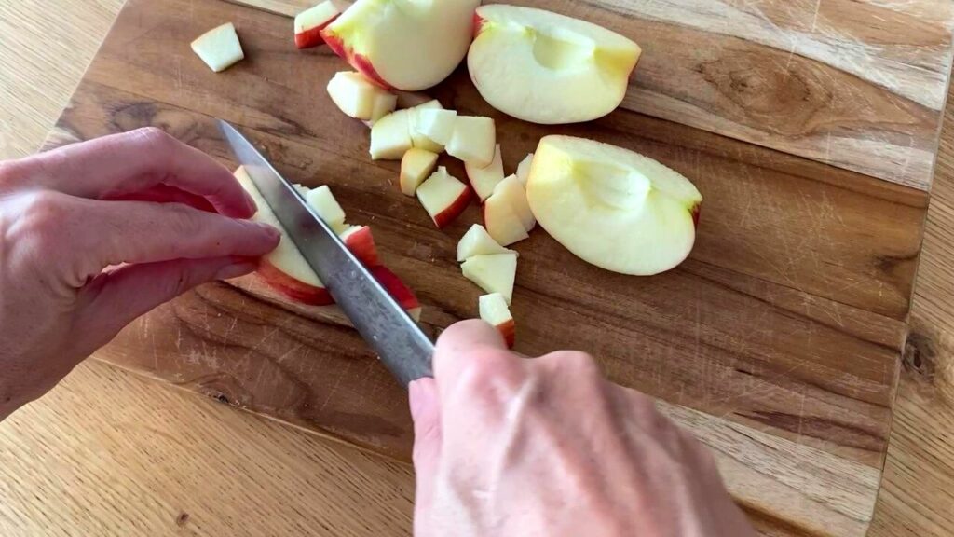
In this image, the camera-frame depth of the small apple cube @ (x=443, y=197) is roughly 18.2 in.
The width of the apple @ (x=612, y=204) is 1.8 in.
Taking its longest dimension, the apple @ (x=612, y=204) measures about 2.7 in.
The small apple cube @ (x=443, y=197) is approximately 0.8 in in width.
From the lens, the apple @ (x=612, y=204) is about 18.2 in away.
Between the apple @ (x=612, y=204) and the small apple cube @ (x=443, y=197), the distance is 2.7 in.
